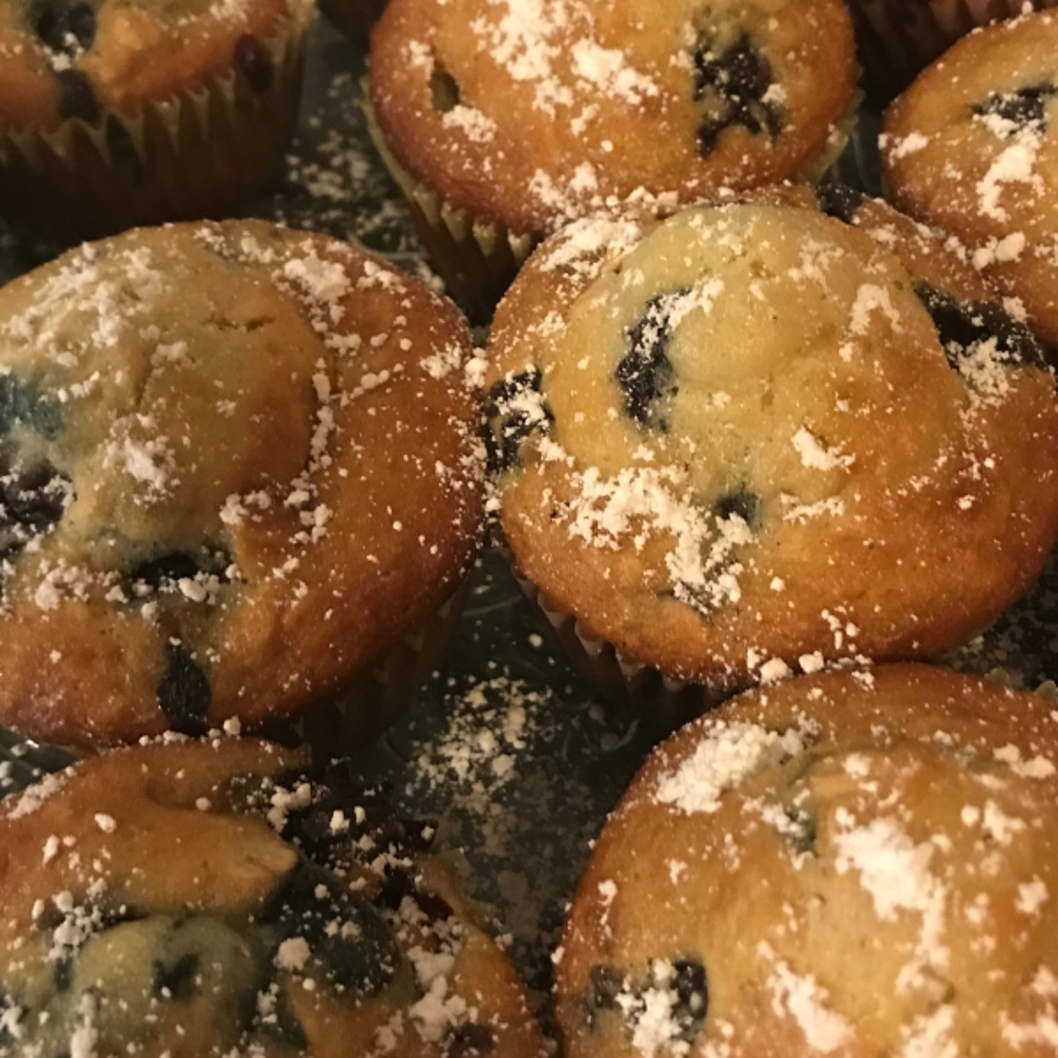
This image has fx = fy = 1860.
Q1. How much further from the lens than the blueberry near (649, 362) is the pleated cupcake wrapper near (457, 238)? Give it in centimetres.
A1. 4.5cm

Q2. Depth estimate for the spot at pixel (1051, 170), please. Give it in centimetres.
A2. 23.6cm

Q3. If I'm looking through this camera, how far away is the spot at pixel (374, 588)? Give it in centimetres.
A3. 22.1cm

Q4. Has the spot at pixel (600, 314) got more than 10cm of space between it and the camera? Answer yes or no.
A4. Yes

